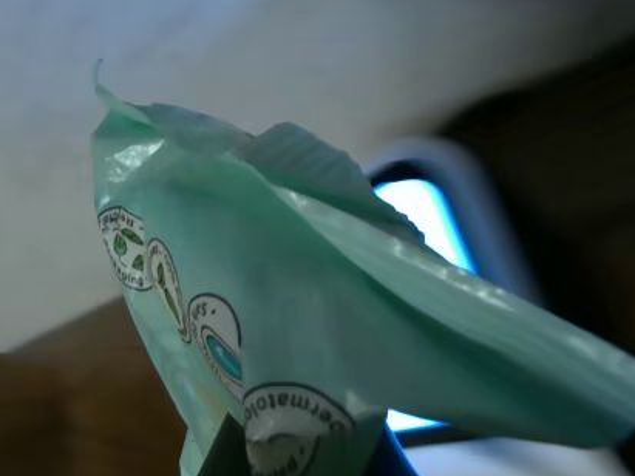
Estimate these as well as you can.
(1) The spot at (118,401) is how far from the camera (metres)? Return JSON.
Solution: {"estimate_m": 0.444}
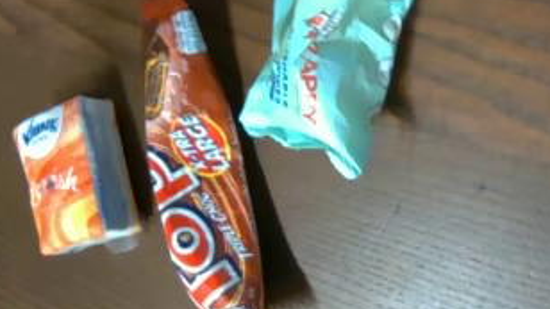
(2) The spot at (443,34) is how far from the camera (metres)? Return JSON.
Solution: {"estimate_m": 0.238}
